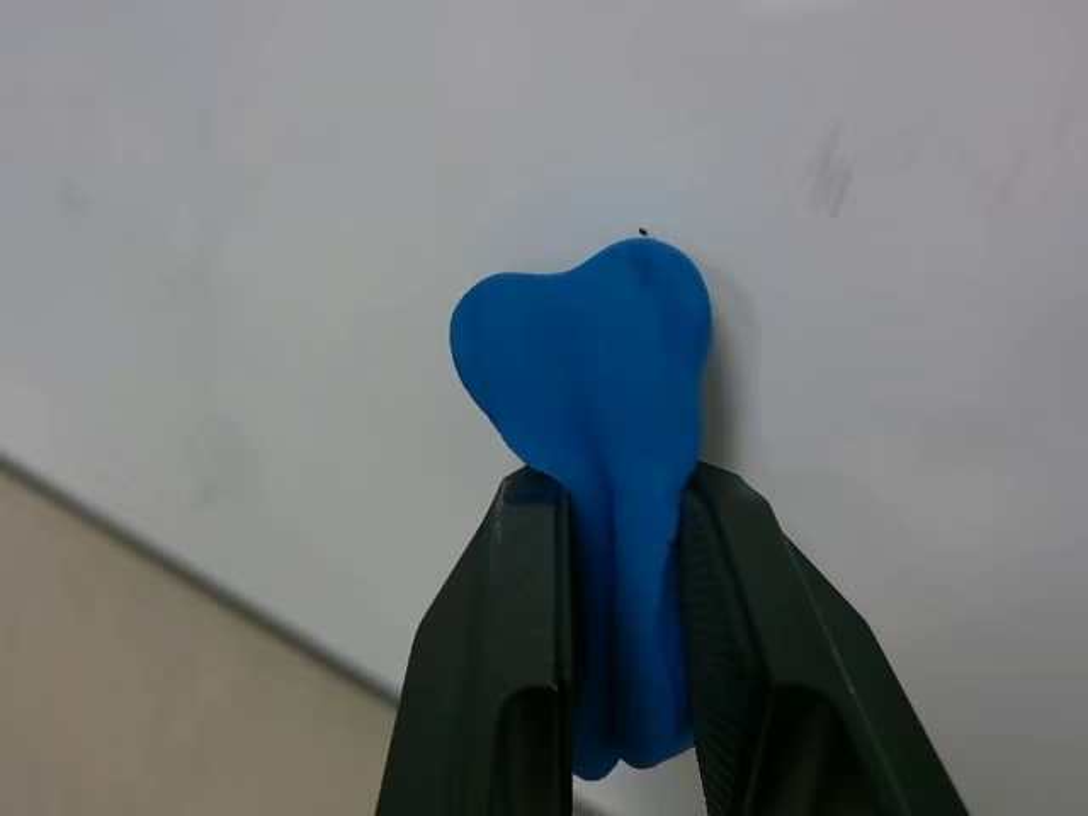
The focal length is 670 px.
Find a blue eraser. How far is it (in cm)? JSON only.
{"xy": [580, 361], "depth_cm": 9.1}
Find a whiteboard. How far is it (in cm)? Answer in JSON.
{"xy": [194, 242], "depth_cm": 11.9}
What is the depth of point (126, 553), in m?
0.165
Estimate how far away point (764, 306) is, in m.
0.094
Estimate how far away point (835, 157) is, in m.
0.084
